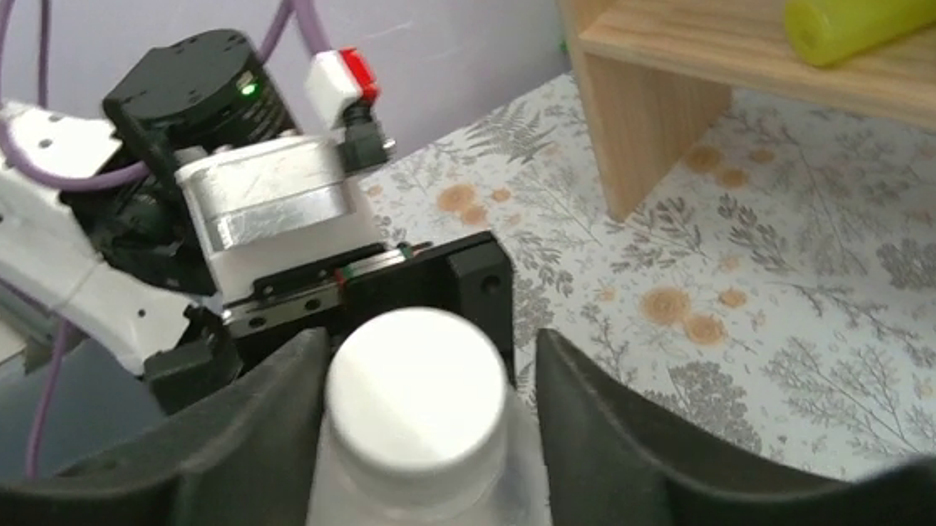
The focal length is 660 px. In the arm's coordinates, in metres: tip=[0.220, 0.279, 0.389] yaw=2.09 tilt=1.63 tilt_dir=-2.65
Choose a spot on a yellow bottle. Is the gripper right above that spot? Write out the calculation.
Yellow bottle: at (836, 20)
Spot straight below the gripper: (431, 343)
Gap right in the picture ≈ 0.192 m
Gap up in the picture ≈ 0.258 m
Picture right, in the arm's axes = (cos(yaw), sin(yaw)) = (cos(2.09), sin(2.09)) = (-0.496, 0.868)
Picture up, in the arm's axes = (-sin(yaw), cos(yaw)) = (-0.868, -0.496)
Move = gap right · picture right + gap up · picture up = 0.192 · (-0.496, 0.868) + 0.258 · (-0.868, -0.496) = (-0.319, 0.039) m
New position = tip + move = (0.220, 0.279) + (-0.319, 0.039) = (-0.099, 0.318) m
Length of the move = √((-0.319)² + 0.039²) = 0.321 m
Lined up (within 0.02 m)? 0.321 ≥ 0.02, so no
